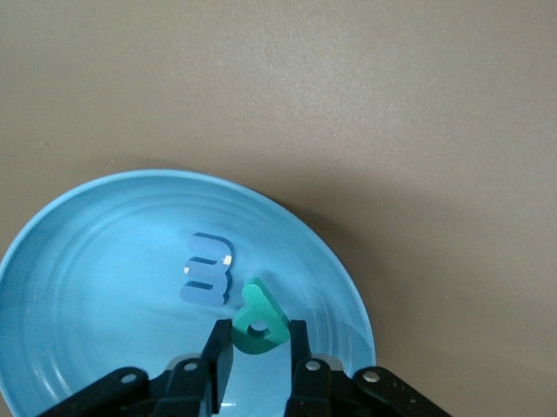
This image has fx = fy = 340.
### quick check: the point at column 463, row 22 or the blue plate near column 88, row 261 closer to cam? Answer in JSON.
{"value": "point at column 463, row 22"}

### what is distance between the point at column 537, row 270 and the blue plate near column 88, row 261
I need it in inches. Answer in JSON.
{"value_in": 9.2}

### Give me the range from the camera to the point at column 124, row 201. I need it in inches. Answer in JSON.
{"value_in": 6.5}

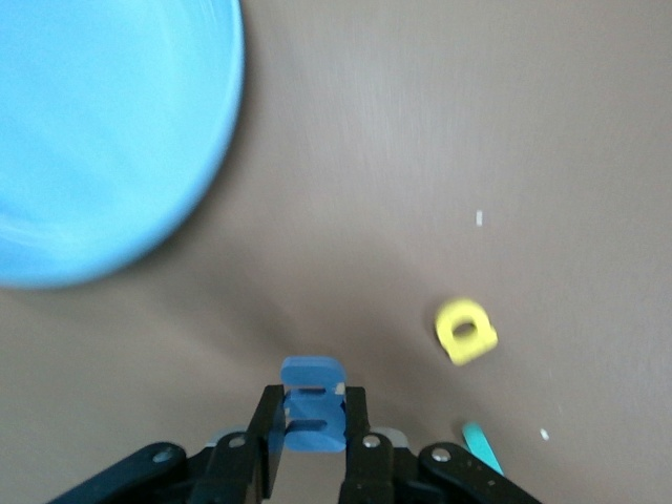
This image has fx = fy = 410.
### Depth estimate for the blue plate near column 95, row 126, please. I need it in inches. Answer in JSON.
{"value_in": 7.2}

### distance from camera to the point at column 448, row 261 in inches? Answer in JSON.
{"value_in": 7.4}

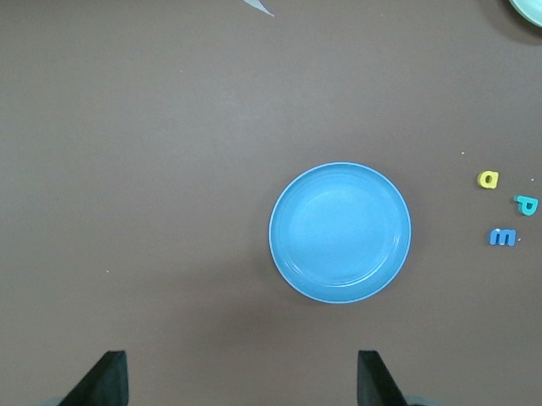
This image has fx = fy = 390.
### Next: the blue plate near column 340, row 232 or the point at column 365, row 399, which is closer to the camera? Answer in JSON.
{"value": "point at column 365, row 399"}

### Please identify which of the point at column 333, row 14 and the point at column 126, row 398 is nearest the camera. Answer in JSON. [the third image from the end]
{"value": "point at column 126, row 398"}

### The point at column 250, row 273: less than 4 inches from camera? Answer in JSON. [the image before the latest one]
{"value": false}

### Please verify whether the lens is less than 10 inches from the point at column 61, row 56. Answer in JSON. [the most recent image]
{"value": false}

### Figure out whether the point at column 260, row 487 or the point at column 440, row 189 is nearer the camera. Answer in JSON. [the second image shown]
{"value": "point at column 260, row 487"}

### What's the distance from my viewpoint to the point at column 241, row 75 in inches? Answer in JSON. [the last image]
{"value_in": 21.3}

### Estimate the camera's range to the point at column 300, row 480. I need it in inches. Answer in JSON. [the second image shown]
{"value_in": 8.0}

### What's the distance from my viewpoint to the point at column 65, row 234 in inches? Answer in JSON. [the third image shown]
{"value_in": 21.7}

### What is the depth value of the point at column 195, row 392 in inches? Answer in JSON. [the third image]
{"value_in": 22.6}

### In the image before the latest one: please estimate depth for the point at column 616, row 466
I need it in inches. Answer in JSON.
{"value_in": 7.7}

